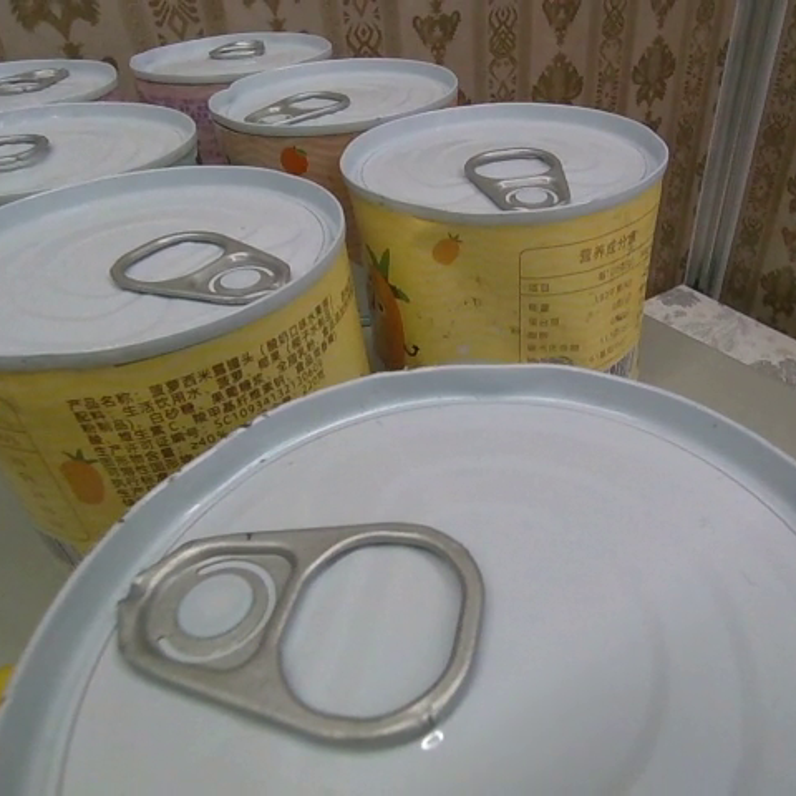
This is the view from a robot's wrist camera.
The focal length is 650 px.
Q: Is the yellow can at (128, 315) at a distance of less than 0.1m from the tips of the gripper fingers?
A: yes
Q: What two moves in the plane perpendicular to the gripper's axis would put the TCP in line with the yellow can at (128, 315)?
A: 0.056m left, then 0.040m up
